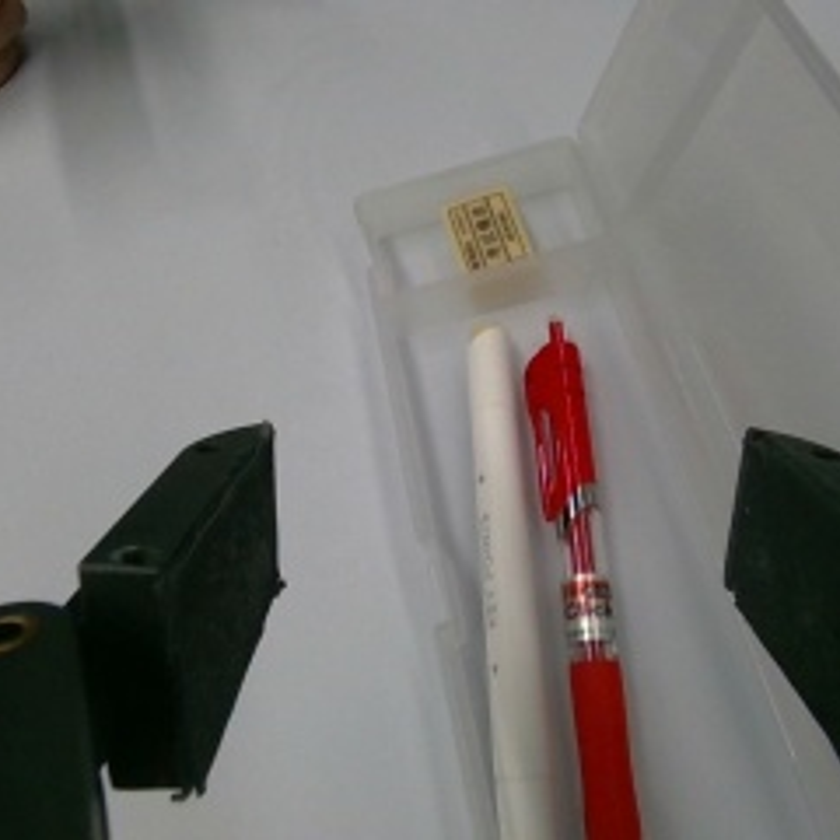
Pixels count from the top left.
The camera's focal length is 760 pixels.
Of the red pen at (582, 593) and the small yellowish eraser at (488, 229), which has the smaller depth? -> That's the red pen.
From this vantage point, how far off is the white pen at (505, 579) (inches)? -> About 7.2 inches.
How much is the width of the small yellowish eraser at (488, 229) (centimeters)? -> Probably around 2.1 centimeters.
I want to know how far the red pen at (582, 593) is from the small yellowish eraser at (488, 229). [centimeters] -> Close to 11.4 centimeters.
